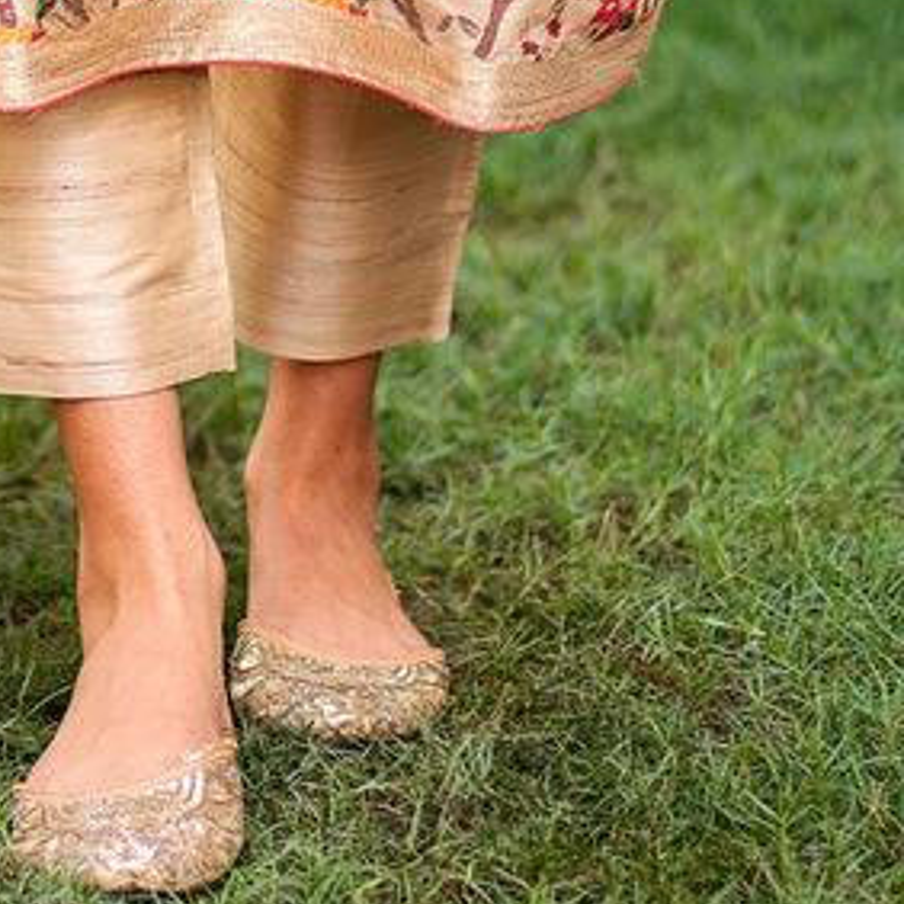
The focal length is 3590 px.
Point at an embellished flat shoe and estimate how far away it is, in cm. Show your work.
Position in the image: (142, 828)
Edges: (14, 851), (238, 809)
Apparent span = √((238 - 14)² + (851 - 809)²) = 228 px
Real span ≈ 9.3 cm
Depth = focal length · real span / apparent span = 3590 · 9.3 / 228 = 146.4 cm
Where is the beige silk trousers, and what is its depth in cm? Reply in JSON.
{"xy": [155, 232], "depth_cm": 148.1}
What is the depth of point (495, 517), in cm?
176.3
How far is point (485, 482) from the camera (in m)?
1.794
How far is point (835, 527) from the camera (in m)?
1.713
